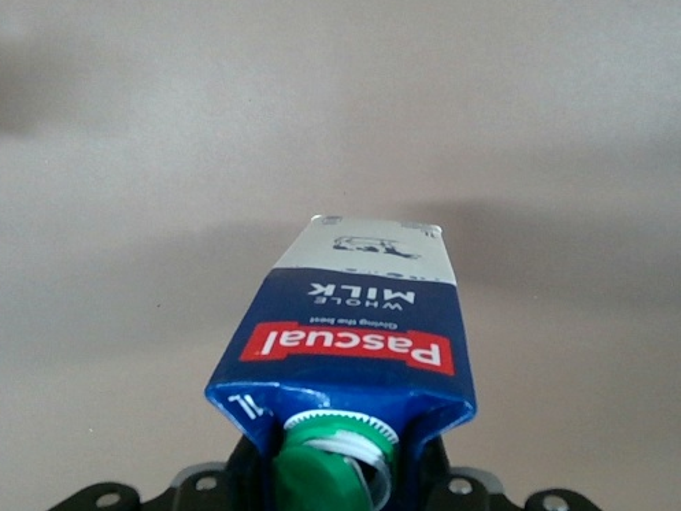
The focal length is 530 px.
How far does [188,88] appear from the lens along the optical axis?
0.47 metres

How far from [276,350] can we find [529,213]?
380mm

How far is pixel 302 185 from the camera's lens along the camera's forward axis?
0.48 metres

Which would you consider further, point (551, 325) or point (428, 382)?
point (551, 325)

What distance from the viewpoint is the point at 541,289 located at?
478 mm

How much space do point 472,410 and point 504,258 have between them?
0.38 meters

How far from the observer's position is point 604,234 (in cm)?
46.2

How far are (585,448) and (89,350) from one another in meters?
0.50

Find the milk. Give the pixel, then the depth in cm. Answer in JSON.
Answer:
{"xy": [347, 336], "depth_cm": 14.4}

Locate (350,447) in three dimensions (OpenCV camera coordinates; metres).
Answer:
(0.002, 0.044, 0.123)

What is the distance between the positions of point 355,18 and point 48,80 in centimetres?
27.0

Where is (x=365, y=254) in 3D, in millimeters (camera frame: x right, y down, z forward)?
(10, -1, 202)

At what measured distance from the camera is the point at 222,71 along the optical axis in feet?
1.51

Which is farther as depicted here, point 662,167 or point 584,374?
point 584,374

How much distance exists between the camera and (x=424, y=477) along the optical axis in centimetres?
12.3

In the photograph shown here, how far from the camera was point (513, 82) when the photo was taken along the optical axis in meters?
0.44

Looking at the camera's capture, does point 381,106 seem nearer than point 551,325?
Yes

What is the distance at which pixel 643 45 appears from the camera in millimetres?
425
